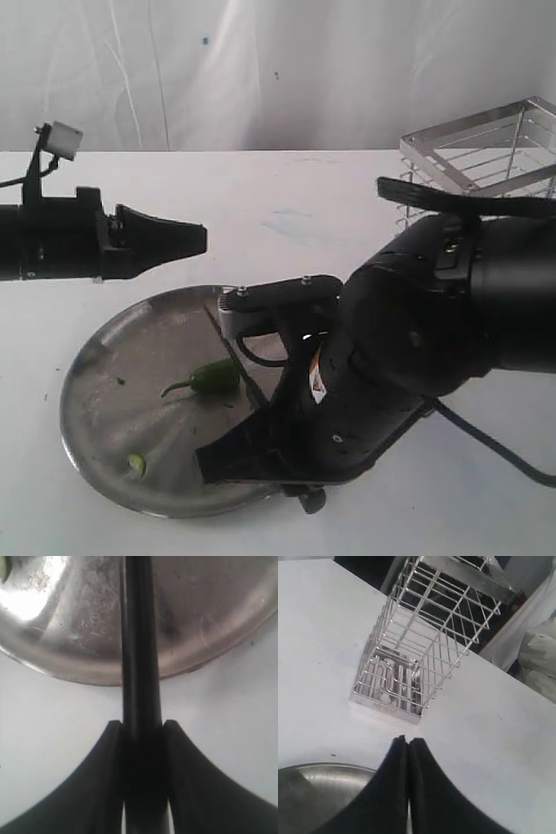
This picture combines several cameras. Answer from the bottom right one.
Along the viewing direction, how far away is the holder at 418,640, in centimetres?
63.9 centimetres

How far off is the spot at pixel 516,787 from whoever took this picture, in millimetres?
413 millimetres

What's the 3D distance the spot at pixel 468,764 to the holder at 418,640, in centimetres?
32.5 centimetres

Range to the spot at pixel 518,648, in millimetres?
1563 millimetres

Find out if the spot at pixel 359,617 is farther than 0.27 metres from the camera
yes

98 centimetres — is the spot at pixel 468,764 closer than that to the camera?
yes

